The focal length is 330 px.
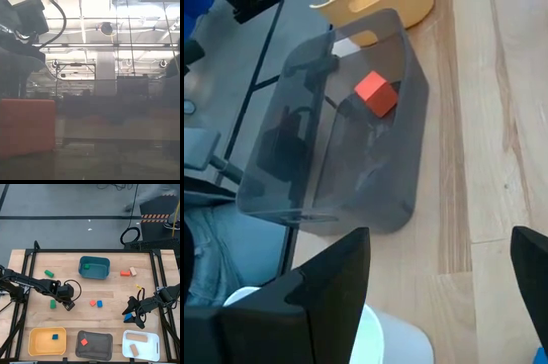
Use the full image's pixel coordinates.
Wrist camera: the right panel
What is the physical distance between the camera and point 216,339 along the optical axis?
38mm

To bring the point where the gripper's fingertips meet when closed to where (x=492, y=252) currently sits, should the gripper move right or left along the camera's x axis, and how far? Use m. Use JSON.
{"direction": "right", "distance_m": 0.068}

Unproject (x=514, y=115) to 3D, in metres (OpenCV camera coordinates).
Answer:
(0.127, -0.057, 0.267)

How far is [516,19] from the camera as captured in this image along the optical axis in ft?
1.027

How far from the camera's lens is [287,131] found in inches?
14.29

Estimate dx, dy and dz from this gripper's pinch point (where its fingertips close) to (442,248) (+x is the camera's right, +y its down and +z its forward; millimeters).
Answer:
(36, 33, 145)

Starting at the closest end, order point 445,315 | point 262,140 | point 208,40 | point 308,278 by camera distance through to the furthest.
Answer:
point 308,278, point 445,315, point 262,140, point 208,40

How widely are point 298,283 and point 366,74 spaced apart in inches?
13.04

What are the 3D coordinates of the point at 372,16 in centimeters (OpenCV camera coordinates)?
(0.7, -15.2, 30.3)

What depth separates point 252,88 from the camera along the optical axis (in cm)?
243.8

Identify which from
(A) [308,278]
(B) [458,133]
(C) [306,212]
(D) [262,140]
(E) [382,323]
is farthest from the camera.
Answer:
(D) [262,140]

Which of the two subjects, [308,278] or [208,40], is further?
[208,40]

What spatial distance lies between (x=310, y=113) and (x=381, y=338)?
289 millimetres

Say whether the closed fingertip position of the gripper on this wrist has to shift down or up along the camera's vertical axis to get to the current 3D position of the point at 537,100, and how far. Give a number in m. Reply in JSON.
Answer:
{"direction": "up", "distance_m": 0.088}

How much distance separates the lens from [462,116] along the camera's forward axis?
298 mm

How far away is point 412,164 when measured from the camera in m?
0.287

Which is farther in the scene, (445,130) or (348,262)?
(445,130)

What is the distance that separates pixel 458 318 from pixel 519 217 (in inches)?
3.30

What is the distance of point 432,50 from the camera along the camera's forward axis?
1.192 ft

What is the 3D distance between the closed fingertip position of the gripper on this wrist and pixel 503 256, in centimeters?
14.1

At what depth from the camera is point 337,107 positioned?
407 mm

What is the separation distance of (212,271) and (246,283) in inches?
2.52

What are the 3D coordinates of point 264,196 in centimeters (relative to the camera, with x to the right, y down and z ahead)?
(-9.2, 1.4, 31.6)

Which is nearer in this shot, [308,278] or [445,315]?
[308,278]

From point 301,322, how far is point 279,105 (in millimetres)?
321

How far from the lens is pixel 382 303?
260 millimetres

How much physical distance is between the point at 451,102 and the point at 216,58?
3.246 m
